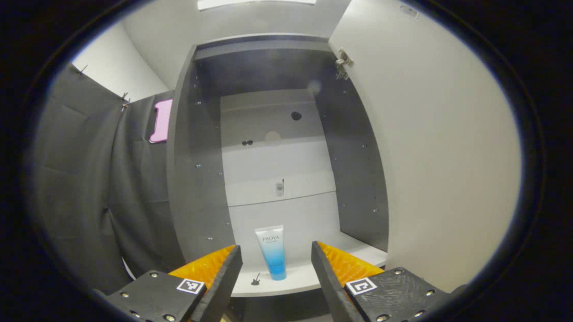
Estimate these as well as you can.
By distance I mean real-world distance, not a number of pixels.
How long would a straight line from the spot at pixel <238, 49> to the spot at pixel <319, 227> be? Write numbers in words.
Seventy centimetres

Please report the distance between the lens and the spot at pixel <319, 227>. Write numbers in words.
Fifty-three centimetres

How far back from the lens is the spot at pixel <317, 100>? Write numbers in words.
Sixty-one centimetres

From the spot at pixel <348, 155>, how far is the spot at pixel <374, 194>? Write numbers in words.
Sixteen centimetres

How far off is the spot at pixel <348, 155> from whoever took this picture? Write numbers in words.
Forty-five centimetres

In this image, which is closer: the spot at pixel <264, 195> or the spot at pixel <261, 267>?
The spot at pixel <261, 267>

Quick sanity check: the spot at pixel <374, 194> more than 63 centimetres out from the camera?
No

